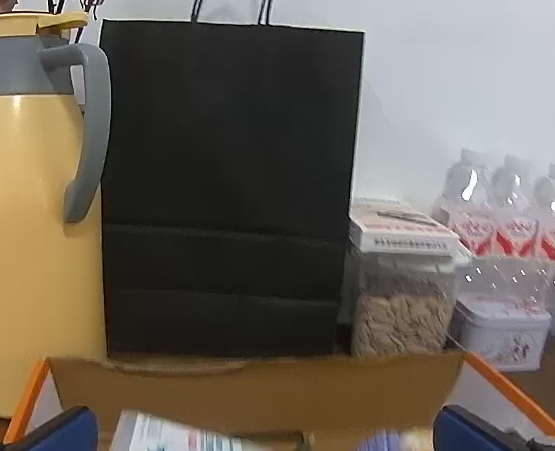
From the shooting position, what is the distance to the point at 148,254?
0.50 meters

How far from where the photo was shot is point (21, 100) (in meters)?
0.34

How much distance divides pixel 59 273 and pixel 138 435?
7.21 inches

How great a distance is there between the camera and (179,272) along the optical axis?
1.669ft

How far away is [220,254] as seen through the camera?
20.01 inches

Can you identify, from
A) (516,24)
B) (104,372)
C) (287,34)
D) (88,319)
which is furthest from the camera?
(516,24)

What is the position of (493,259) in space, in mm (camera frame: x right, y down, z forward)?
(258, 37, 593)

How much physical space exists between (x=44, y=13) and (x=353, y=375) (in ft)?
1.17

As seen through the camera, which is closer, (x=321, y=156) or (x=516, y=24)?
(x=321, y=156)

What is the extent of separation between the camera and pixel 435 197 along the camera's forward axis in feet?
2.07

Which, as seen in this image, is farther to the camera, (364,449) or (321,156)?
(321,156)

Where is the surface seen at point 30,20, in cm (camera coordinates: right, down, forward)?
(-17.9, -15.5, 33.7)

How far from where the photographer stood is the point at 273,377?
0.37 metres

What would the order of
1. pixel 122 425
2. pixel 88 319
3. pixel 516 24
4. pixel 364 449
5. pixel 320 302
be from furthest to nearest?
pixel 516 24 → pixel 320 302 → pixel 88 319 → pixel 364 449 → pixel 122 425

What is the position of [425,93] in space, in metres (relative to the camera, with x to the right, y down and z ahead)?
(0.176, -0.160, 0.601)

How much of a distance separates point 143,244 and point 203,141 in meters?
0.12

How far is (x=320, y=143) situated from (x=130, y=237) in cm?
20.2

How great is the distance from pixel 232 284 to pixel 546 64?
0.48 meters

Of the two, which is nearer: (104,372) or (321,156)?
(104,372)

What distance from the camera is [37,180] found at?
0.35 meters

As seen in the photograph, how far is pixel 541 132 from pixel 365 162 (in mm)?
243

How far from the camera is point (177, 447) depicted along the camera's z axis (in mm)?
229

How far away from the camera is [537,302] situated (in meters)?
0.61
